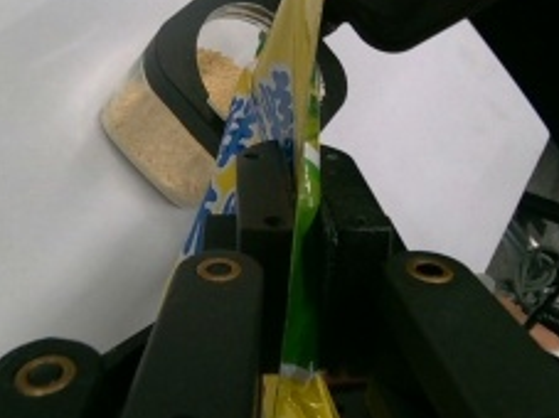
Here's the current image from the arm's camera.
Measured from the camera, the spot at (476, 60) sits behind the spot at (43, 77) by 18.5 cm.
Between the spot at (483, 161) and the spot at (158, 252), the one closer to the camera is the spot at (158, 252).
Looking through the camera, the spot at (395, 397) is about 7.7 cm away.
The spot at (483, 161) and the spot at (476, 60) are 8.3 cm apart.
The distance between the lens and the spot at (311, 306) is 8.9 cm.
